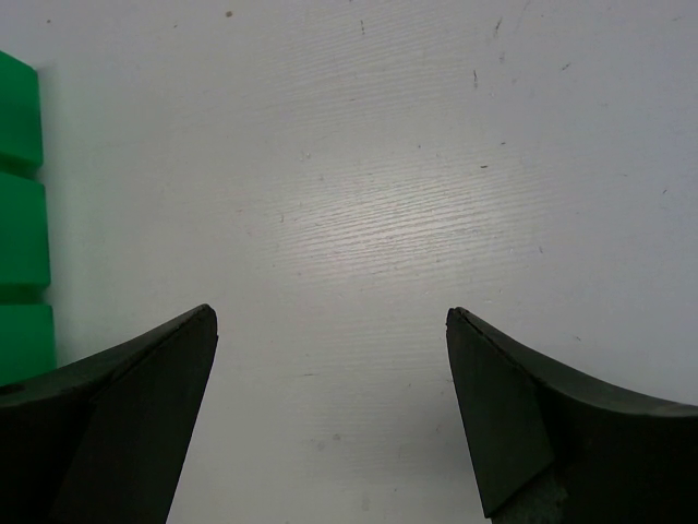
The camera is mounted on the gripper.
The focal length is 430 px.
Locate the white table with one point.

[360, 164]

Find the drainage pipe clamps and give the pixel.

no drainage pipe clamps visible

